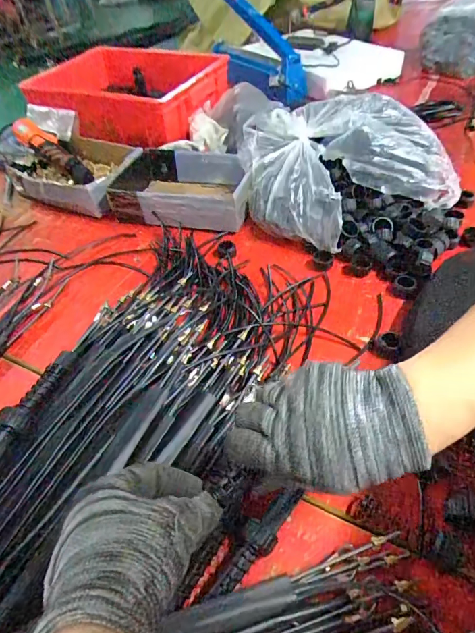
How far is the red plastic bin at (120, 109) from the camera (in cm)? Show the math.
Opposite edges: (19, 83), (223, 94)
Actual span ≈ 47.8 cm
Span in pixels = √((223 − 19)² + (94 − 83)²) = 204 px
Focal length ≈ 410 px
Depth = focal length × actual span / span in pixels = 410 × 47.8 / 204 = 96.1 cm
